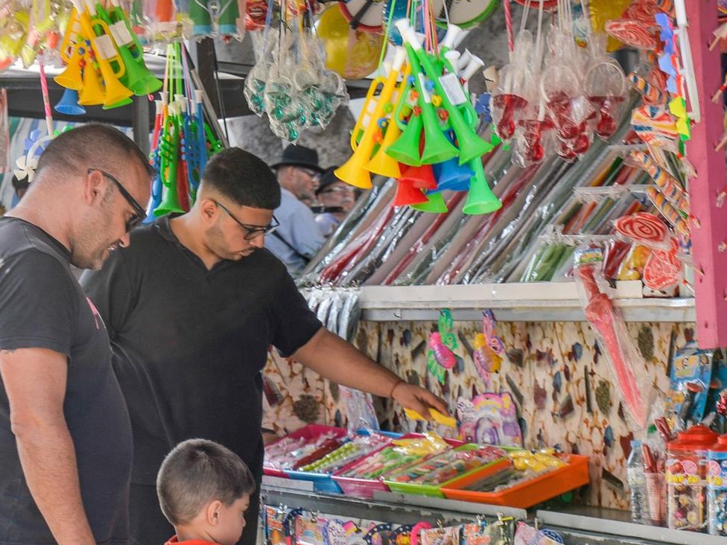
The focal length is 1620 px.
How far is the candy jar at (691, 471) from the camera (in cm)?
392.2
